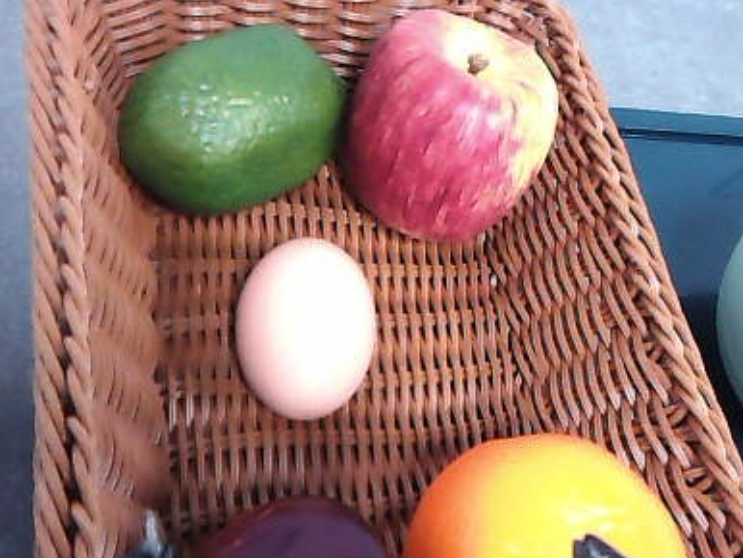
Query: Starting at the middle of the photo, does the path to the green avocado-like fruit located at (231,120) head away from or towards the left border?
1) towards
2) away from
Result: 1
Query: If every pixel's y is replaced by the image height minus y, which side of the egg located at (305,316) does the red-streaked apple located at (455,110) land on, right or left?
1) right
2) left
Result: 1
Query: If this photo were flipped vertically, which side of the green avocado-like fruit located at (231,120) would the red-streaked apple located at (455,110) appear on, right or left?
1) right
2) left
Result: 1
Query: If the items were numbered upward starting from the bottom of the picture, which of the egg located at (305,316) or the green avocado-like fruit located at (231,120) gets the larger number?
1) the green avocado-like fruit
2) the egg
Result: 1
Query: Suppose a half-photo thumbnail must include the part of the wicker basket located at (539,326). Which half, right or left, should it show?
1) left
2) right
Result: 2
